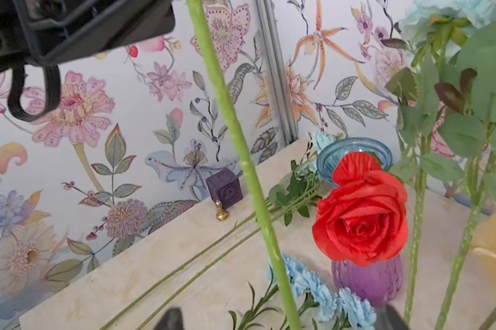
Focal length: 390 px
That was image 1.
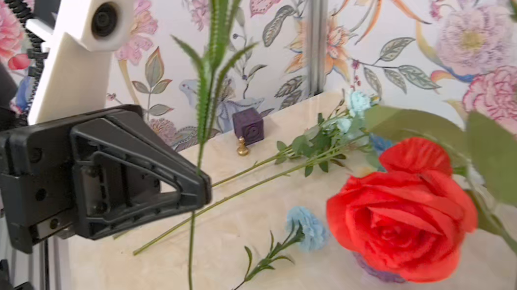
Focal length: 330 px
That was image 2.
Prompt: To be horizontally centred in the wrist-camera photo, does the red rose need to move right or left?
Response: Left.

